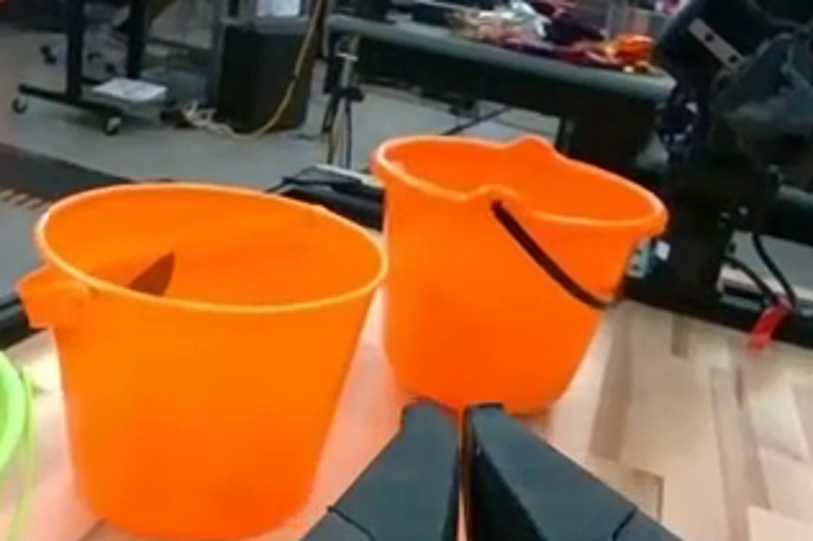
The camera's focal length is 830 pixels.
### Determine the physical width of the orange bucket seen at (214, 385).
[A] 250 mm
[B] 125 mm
[B] 125 mm

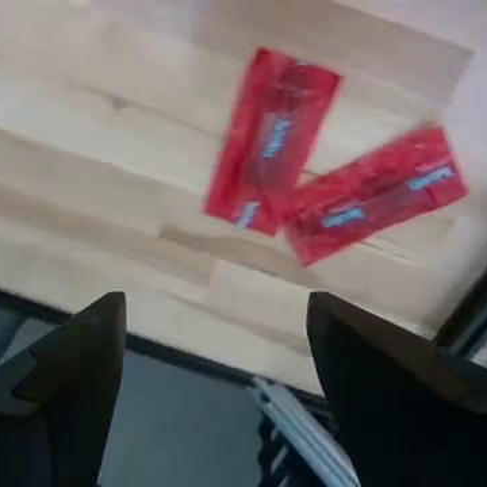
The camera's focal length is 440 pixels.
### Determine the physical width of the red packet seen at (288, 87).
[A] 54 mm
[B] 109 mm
[A] 54 mm

